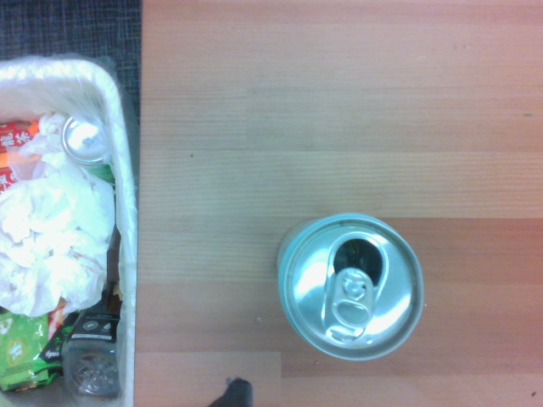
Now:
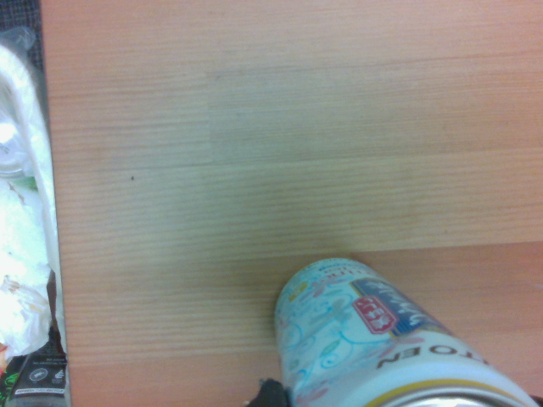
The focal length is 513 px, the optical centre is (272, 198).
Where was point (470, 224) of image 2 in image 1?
[423, 203]
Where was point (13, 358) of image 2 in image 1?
[69, 314]
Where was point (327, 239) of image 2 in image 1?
[321, 206]
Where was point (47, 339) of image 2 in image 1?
[100, 298]
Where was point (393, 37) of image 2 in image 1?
[374, 72]
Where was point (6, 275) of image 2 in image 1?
[71, 247]
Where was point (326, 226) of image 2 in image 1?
[321, 198]
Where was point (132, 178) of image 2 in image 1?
[192, 155]
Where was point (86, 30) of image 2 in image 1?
[169, 56]
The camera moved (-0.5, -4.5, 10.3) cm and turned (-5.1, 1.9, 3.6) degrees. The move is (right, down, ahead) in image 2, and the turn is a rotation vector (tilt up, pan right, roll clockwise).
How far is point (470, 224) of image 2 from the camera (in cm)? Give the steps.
Match in image 1: (423, 203)
Lens distortion: small
Corrected for the turn = (423, 203) rotated by (5.1, -1.9, -3.6) degrees = (404, 149)
Shift in y = 149 - 224 = -75 px
Pixels from centre = 149 - 198 = -49 px
Depth = (focal length · move down - pixels from centre · move ahead) / shift = (513 · (-4.5) - (-49) · 10.3) / (-75) = (-2308.5 - (-504.7)) / (-75) = -1803.8 / (-75) = 24.1 cm
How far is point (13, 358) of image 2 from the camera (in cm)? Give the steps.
Match in image 1: (69, 314)
Lens distortion: small
Corrected for the turn = (69, 314) rotated by (5.1, -1.9, -3.6) degrees = (59, 281)
Shift in y = 281 - 358 = -77 px
Pixels from centre = 281 - 198 = 83 px
Depth = (focal length · move down - pixels from centre · move ahead) / shift = (513 · (-4.5) - 83 · 10.3) / (-77) = (-2308.5 - 854.9) / (-77) = -3163.4 / (-77) = 41.1 cm
